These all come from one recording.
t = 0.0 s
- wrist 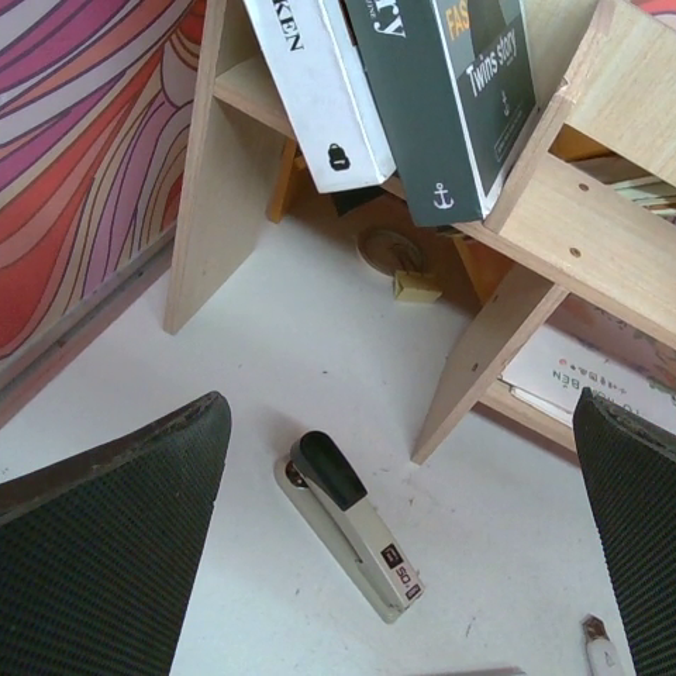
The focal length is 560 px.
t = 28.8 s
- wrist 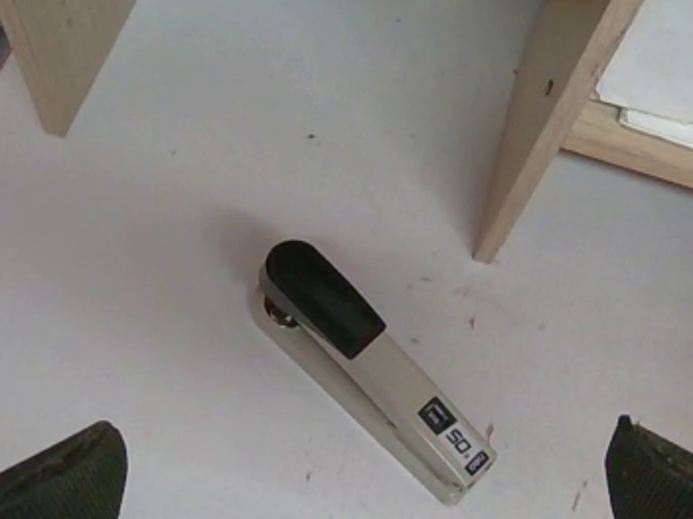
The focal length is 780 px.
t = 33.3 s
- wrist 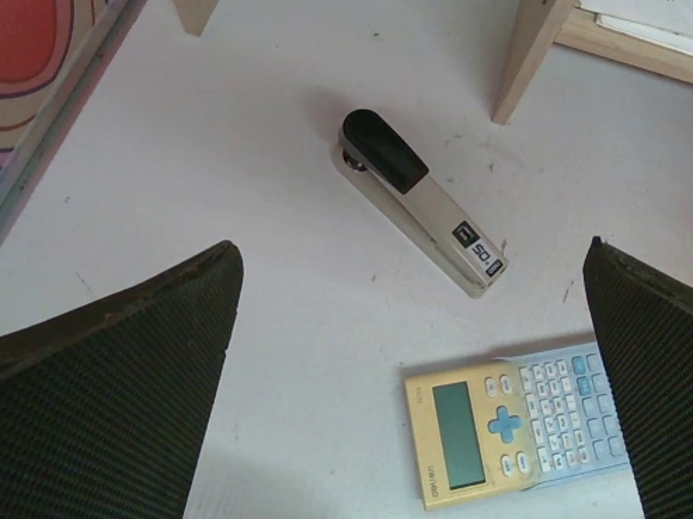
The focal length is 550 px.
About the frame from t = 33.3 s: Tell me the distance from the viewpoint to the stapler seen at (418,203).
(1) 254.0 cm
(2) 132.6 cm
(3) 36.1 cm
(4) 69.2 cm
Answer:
(3)
